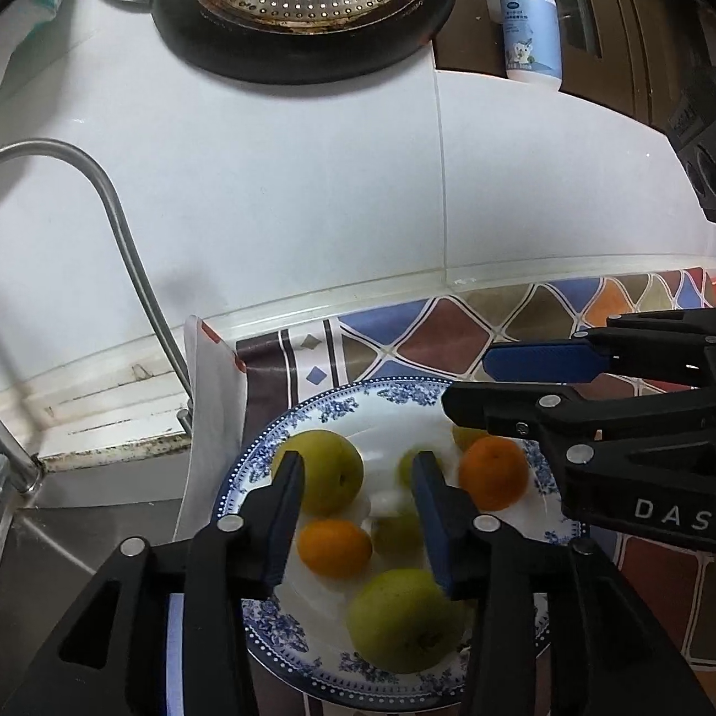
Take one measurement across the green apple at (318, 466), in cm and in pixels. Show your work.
True span: about 4.7 cm
Edges: (293, 435), (349, 504)
Apparent span = sqrt((349 - 293)^2 + (504 - 435)^2) = 89 px
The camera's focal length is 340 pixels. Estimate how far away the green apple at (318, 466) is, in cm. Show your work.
Depth = focal length * true span / apparent span = 340 * 4.7 / 89 = 18.0 cm
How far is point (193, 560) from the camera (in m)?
0.06
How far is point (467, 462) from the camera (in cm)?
16.4
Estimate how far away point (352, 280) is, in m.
0.28
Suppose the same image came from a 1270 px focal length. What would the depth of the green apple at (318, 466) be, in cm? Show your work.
Depth = focal length * true span / apparent span = 1270 * 4.7 / 89 = 67.1 cm
